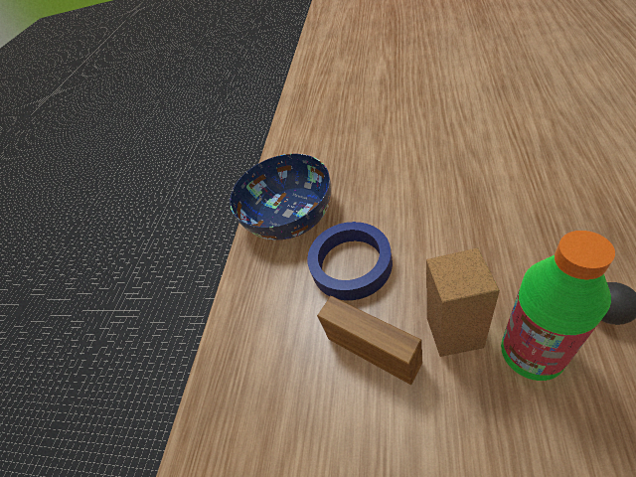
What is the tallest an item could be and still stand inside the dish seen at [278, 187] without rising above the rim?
5.0 centimeters
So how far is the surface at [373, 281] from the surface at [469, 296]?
14.4 centimeters
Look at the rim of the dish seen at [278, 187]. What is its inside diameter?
14.1 centimeters
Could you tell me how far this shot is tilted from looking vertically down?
41°
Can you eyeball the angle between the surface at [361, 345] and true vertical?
0°
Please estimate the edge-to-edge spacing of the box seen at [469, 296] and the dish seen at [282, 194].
18.1 centimeters
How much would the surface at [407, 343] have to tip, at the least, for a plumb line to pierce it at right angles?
0°
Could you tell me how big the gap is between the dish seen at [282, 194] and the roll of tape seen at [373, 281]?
1.8 centimeters
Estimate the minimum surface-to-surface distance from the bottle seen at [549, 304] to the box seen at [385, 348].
7.7 centimeters
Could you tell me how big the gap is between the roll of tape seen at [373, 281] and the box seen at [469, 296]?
6.4 centimeters
